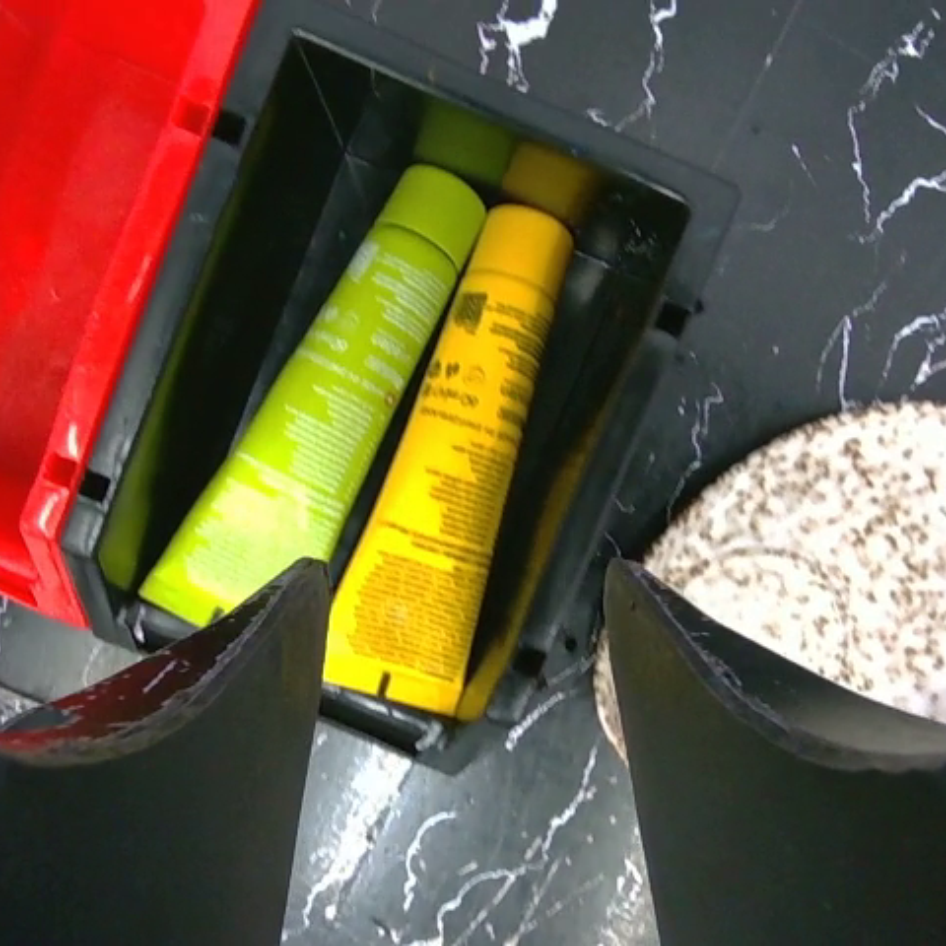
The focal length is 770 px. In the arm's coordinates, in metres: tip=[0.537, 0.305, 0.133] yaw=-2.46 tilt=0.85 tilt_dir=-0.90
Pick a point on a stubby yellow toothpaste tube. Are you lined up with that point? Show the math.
Stubby yellow toothpaste tube: at (412, 586)
Spot straight below the gripper: (472, 543)
Offset right in the picture ≈ -0.017 m
Offset up in the picture ≈ -0.012 m
Picture right, in the arm's axes = (cos(yaw), sin(yaw)) = (cos(-2.46), sin(-2.46)) = (-0.777, -0.630)
Picture up, in the arm's axes = (-sin(yaw), cos(yaw)) = (0.630, -0.777)
Move = offset right * picture right + offset up * picture up = -0.017 * (-0.777, -0.630) + (-0.012) * (0.630, -0.777) = (0.006, 0.020) m
Target = tip + move = (0.537, 0.305) + (0.006, 0.020) = (0.543, 0.325) m
Length of the move = sqrt(0.006^2 + 0.020^2) = 0.021 m
Lined up (within 0.02 m)? 0.021 >= 0.02, so no
